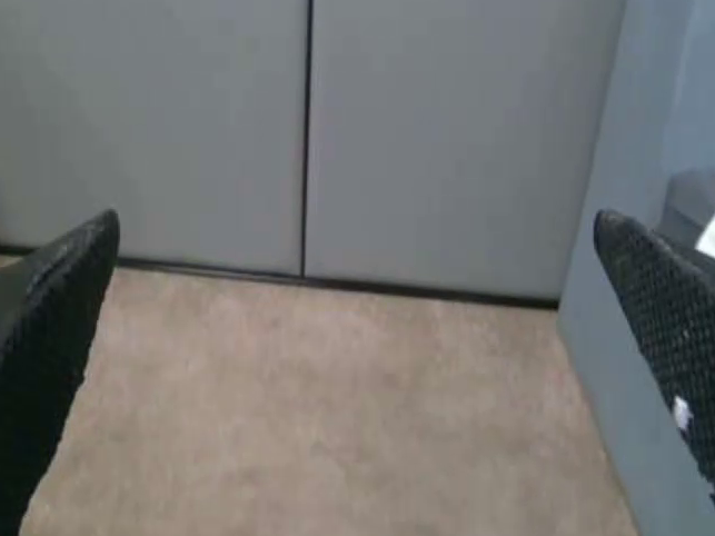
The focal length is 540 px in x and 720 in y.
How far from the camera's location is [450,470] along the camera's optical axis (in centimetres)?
63.7

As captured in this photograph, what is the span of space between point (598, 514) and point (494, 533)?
12.2 centimetres

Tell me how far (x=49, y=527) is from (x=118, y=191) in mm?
422

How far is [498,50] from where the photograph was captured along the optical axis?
715 mm

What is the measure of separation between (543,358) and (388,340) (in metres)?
0.218

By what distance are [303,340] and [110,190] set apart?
0.361 m

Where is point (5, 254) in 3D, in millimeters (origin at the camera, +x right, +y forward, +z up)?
(-609, 877, 17)

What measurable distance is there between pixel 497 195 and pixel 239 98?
1.271ft

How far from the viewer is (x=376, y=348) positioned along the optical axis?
0.779 m

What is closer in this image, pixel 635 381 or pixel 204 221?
pixel 635 381

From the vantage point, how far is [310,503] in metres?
0.586

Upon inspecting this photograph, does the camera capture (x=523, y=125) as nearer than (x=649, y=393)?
No

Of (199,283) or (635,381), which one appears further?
(199,283)

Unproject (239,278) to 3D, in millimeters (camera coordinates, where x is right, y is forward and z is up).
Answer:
(-193, 869, -12)

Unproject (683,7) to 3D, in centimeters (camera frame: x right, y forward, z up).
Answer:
(33.6, 57.5, 20.4)

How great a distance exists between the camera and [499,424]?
69.6 cm

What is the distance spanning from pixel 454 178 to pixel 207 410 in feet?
1.374

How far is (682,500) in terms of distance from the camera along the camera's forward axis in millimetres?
549

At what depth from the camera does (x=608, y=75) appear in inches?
28.47

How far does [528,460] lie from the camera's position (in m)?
0.660

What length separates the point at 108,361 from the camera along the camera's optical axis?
0.704 metres
